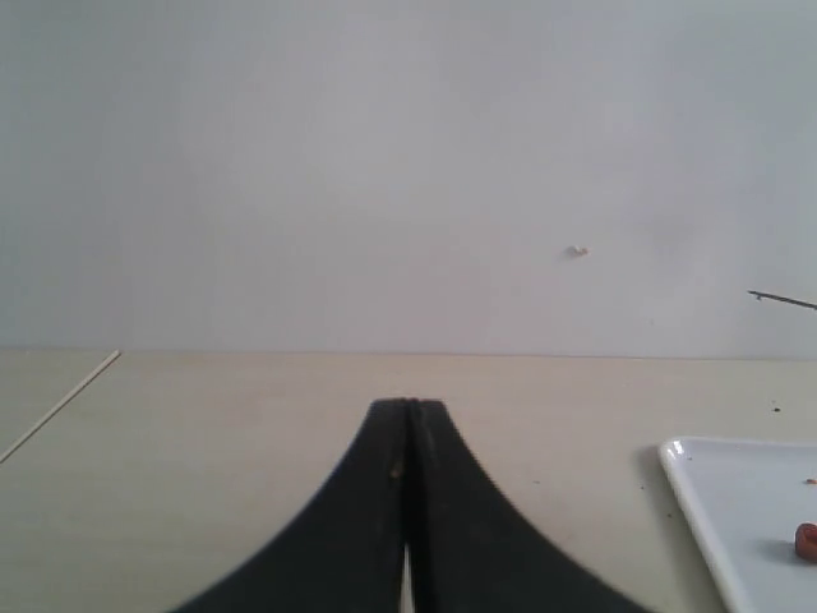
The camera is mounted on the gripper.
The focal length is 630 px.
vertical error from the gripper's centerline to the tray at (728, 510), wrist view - 24.9 centimeters down
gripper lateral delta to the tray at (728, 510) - 23.3 centimeters right
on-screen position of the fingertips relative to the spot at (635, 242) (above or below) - below
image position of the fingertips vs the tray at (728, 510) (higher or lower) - higher
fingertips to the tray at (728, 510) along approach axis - 27.3 centimeters
